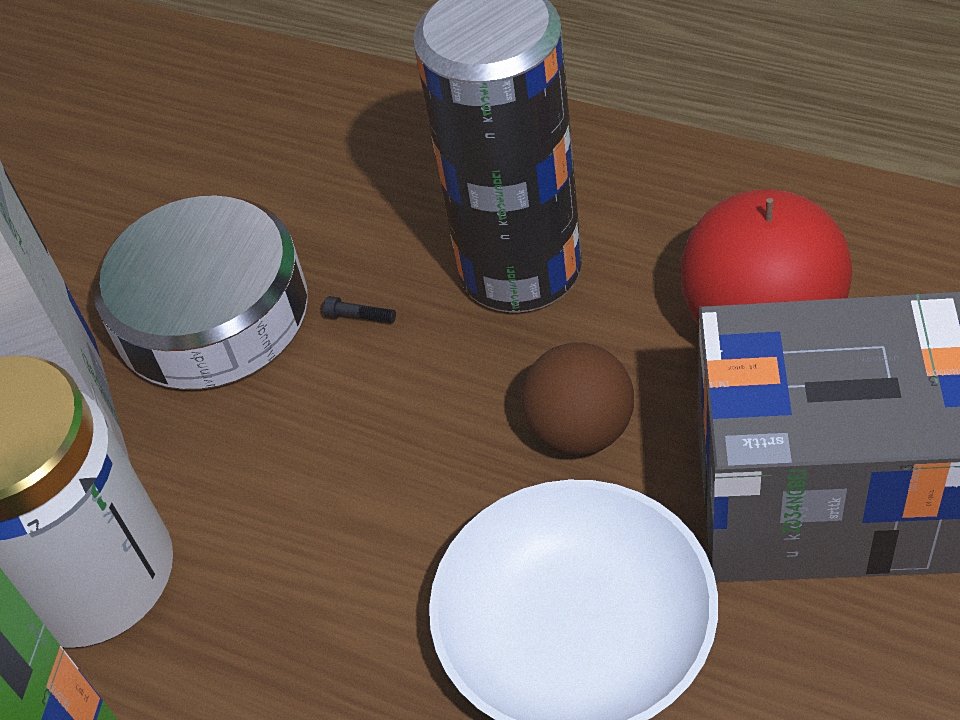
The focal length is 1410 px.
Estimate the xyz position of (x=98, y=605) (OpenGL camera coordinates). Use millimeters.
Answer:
(-134, -86, -496)

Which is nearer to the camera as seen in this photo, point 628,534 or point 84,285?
point 628,534

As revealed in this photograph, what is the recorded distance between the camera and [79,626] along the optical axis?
50.1cm

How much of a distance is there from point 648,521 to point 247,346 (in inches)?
7.06

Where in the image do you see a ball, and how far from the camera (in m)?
(577, 398), 0.513 m

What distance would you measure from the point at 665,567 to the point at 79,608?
0.206 m

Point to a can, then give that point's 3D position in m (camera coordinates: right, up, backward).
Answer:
(502, 147), at (0.008, 0.077, -0.513)

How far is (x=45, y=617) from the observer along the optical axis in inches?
19.44

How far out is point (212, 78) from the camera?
27.89 inches

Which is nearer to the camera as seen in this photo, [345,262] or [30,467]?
[30,467]

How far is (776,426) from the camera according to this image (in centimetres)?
45.3

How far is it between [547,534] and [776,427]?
10.3cm

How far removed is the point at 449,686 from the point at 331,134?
292 millimetres

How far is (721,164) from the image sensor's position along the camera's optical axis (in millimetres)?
631

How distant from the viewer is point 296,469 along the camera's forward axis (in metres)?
0.556

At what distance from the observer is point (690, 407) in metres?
0.552

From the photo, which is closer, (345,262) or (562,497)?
(562,497)

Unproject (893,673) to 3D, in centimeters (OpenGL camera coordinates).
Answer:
(14.0, -10.6, -47.6)

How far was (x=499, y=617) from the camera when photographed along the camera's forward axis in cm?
50.1
